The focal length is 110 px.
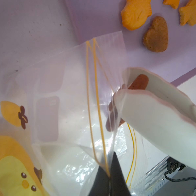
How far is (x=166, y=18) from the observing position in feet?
0.600

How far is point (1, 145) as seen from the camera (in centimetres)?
14.4

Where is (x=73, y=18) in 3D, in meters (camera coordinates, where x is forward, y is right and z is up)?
(0.134, -0.030, 0.090)

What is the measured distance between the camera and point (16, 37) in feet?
0.406

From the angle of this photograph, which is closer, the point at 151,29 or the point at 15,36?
the point at 15,36

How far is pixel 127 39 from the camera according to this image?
0.556ft

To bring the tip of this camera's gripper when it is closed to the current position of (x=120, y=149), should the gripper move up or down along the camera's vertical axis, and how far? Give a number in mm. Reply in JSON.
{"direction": "down", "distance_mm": 56}

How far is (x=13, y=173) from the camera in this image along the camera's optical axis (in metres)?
0.151

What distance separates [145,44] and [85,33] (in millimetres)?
103

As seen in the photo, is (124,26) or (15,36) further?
(124,26)

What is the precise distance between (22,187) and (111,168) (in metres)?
0.147

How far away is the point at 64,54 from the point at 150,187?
1.444 ft

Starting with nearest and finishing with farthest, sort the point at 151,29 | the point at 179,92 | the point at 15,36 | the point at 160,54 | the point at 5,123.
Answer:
the point at 179,92 → the point at 15,36 → the point at 5,123 → the point at 151,29 → the point at 160,54

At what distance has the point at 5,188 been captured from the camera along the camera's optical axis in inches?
5.68

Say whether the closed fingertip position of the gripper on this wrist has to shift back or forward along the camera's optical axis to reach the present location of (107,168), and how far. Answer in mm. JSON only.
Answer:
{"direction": "back", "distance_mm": 21}

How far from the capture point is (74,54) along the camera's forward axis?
14.5 cm

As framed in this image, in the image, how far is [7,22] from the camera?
118 mm

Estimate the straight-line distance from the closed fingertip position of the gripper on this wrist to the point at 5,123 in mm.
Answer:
132

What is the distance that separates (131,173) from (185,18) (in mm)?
349

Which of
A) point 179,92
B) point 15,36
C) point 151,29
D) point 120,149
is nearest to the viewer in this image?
point 179,92

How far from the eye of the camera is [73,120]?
0.172 meters

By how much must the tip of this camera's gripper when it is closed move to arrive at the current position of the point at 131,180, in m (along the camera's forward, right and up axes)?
(0.203, 0.085, -0.165)

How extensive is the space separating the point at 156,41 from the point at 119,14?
0.256 feet

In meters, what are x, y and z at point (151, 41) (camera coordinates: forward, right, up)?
(0.175, 0.090, 0.088)

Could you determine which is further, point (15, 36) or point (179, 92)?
point (15, 36)

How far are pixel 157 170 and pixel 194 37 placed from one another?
1.192 ft

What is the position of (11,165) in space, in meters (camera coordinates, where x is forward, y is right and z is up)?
(0.150, -0.107, -0.080)
